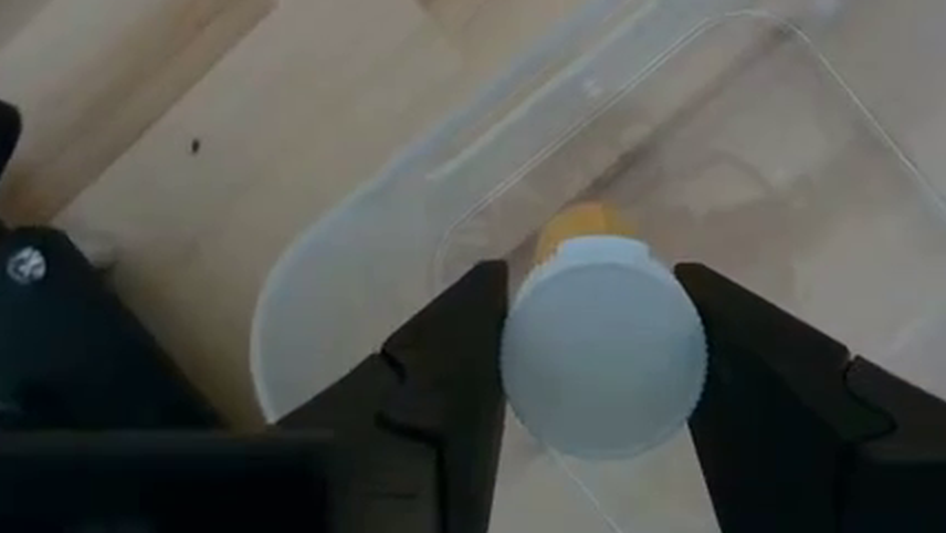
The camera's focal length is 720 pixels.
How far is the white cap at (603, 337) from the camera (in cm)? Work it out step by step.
Physical span: about 2.8 cm
Edges: (603, 237), (603, 456)
Span in the image = 456 - 237 = 219 px
Depth = focal length * physical span / span in the image = 720 * 2.8 / 219 = 9.2 cm
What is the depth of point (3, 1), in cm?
20.0
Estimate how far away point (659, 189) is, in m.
0.192
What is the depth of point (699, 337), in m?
0.087
